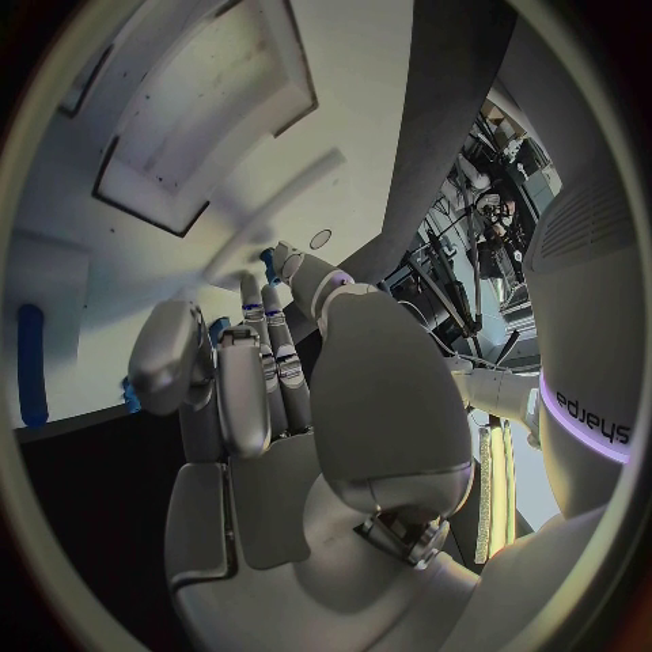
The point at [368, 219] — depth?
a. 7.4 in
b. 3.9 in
a
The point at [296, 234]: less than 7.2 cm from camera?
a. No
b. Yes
a
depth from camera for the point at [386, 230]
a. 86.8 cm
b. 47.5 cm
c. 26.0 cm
c
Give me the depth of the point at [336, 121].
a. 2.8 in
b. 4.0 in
a
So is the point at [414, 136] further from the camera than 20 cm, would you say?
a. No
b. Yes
a
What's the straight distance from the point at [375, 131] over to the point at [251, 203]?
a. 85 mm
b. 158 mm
a
